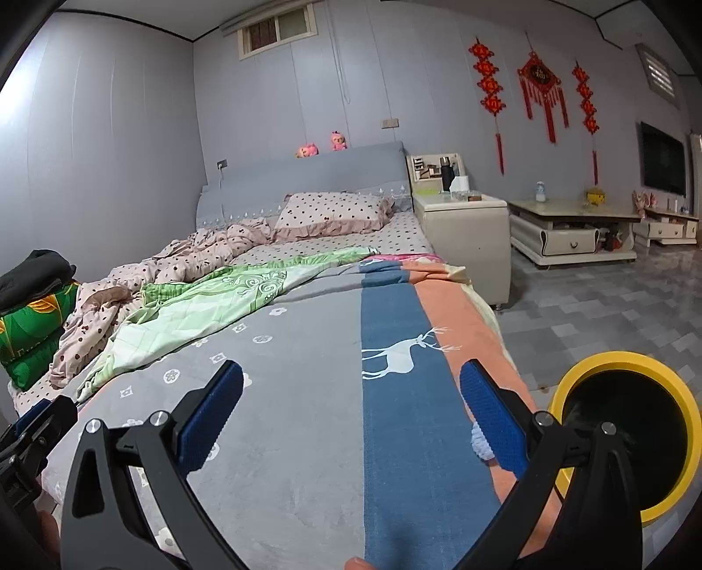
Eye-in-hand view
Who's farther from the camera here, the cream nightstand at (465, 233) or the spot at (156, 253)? The spot at (156, 253)
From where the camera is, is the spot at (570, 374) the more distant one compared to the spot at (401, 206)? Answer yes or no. No
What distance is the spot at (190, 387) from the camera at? 1.4 ft
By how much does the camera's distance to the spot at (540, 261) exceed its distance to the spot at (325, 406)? 4.3 ft
